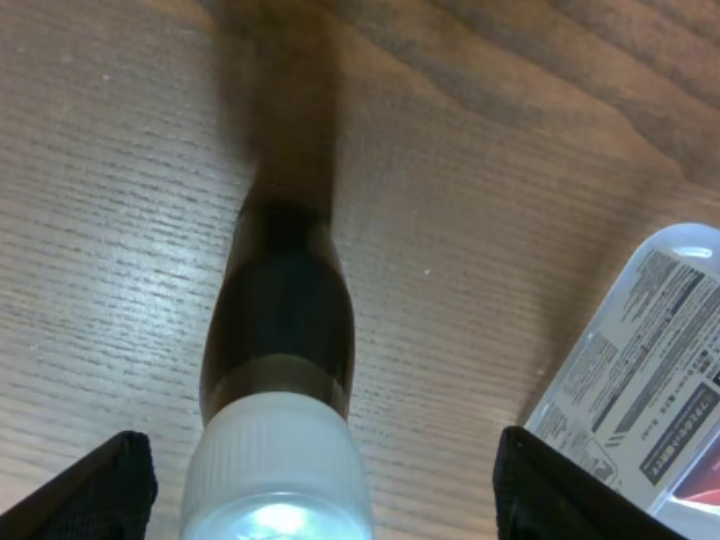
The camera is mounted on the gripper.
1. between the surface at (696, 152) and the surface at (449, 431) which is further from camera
the surface at (449, 431)
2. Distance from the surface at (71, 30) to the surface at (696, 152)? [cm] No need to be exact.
20 cm
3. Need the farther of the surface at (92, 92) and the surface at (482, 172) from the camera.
the surface at (482, 172)
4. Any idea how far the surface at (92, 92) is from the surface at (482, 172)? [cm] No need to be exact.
12 cm
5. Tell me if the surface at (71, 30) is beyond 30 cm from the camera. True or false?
false
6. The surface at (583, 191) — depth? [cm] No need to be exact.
18 cm
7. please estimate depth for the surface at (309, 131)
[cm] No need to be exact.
16 cm
